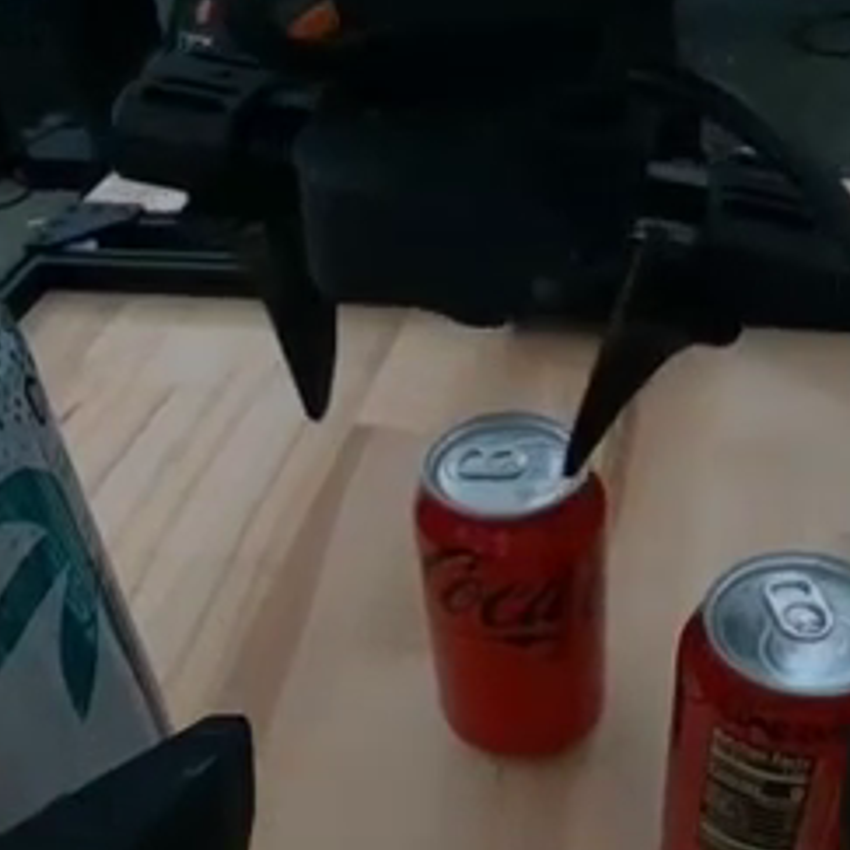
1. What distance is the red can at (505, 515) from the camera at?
13.4 in.
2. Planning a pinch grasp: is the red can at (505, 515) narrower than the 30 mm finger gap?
No.
